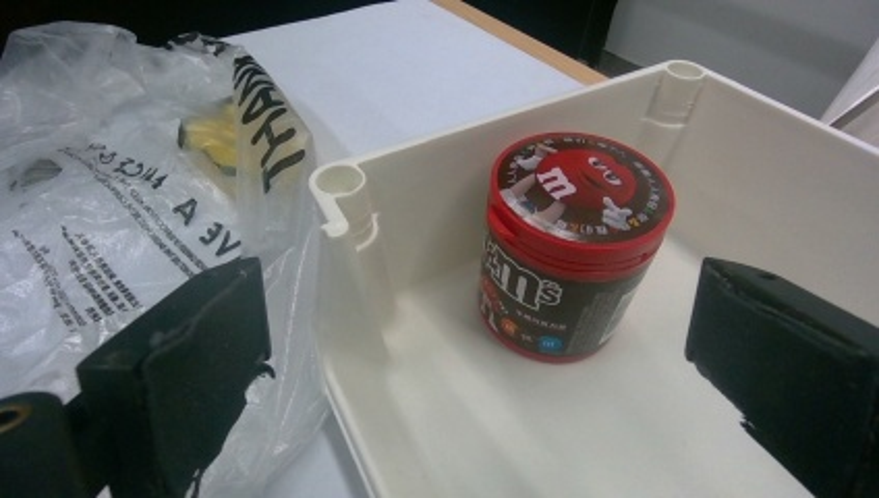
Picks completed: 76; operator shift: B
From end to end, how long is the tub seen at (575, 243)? 8.9 cm
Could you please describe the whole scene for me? A red and brown M&M's container stands inside an open white plastic tray. To the left is a crumpled clear plastic bag with black printing on it and something yellow showing through. Two dark gripper jaws reach in from the left and right edges of the view.
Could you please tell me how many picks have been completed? 76 picks have been completed.
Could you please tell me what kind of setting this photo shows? It shows a tabletop with white sheeting or paper on it, along with an open white tray and a plastic bag.
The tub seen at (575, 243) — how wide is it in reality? 5.6 cm
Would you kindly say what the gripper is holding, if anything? Nothing; its jaws are open.
